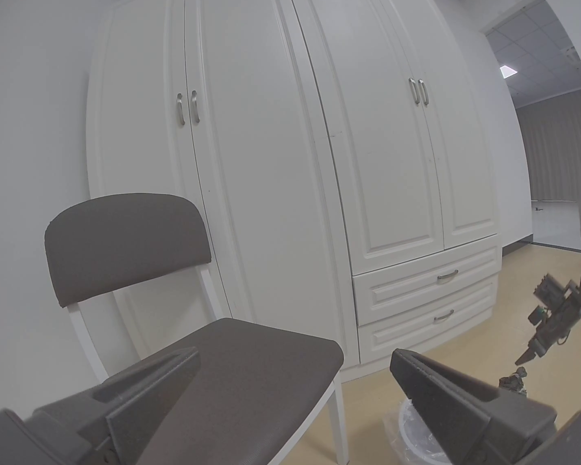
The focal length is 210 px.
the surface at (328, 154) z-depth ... 61.7 cm
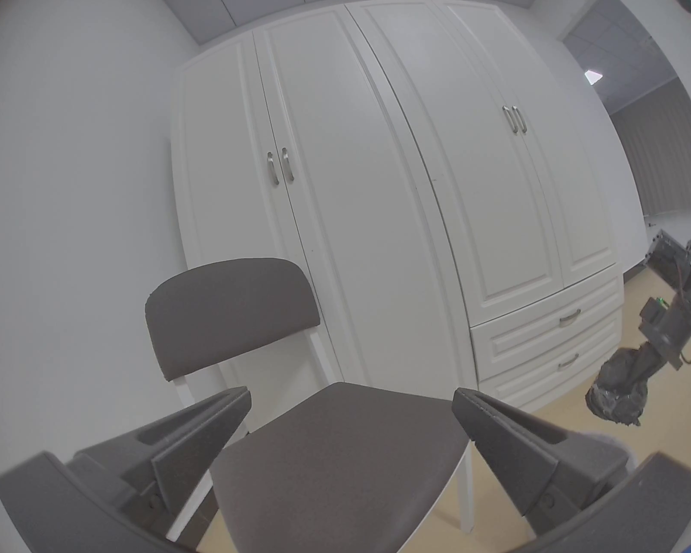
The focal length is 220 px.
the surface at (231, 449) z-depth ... 33.3 cm
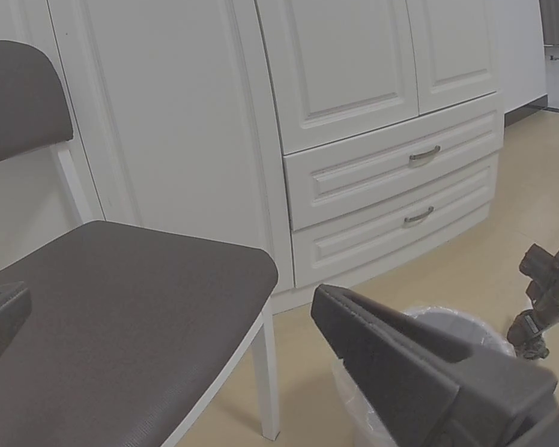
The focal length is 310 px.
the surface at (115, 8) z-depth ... 41.3 cm
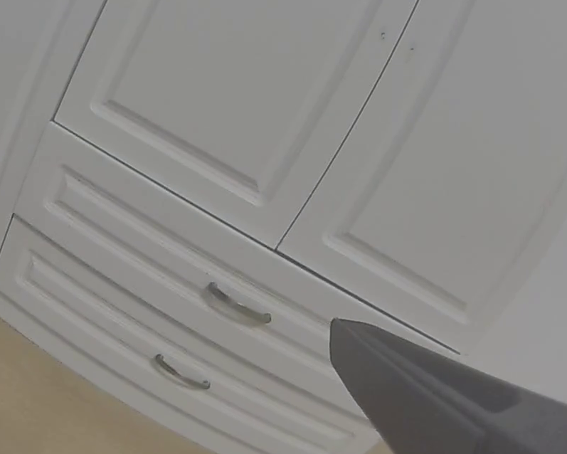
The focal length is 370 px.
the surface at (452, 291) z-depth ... 61.0 cm
